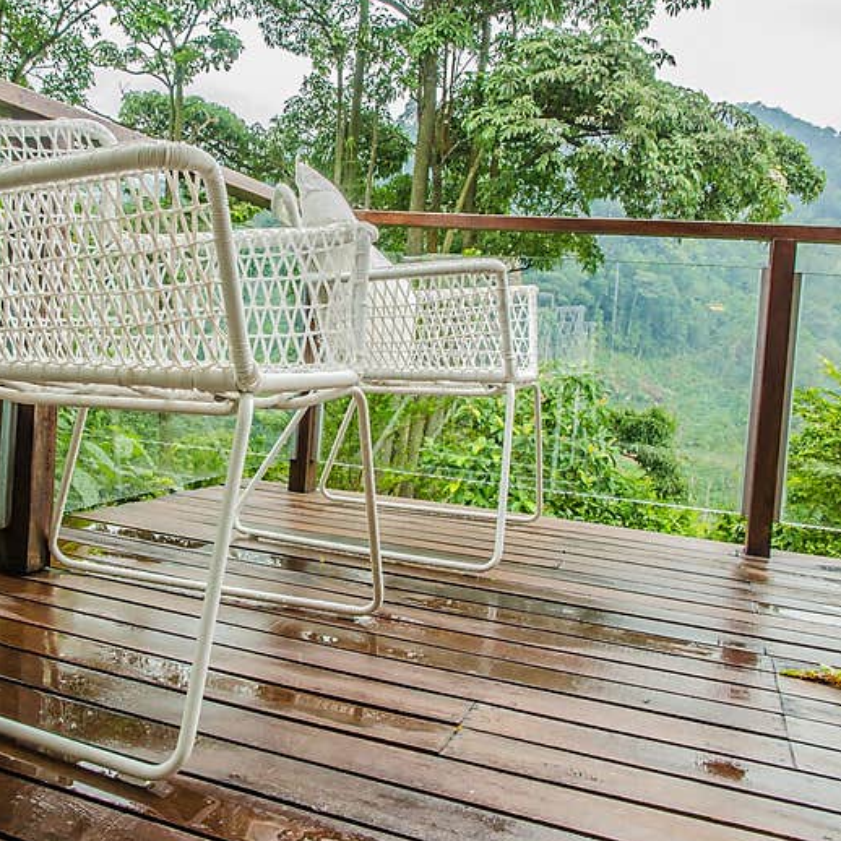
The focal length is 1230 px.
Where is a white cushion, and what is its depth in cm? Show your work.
Location: (380, 293)
Edges: (304, 164), (405, 353)
Span in the image = √((405 − 304)² + (353 − 164)²) = 214 px
Physical span ≈ 40.2 cm
Depth = focal length × physical span ÷ span in the image = 1230 × 40.2 ÷ 214 = 231.1 cm
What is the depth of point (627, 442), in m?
2.771
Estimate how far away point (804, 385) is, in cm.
249.9
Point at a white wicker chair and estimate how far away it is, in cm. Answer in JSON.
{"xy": [107, 320], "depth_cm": 125.6}
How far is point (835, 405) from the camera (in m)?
2.588
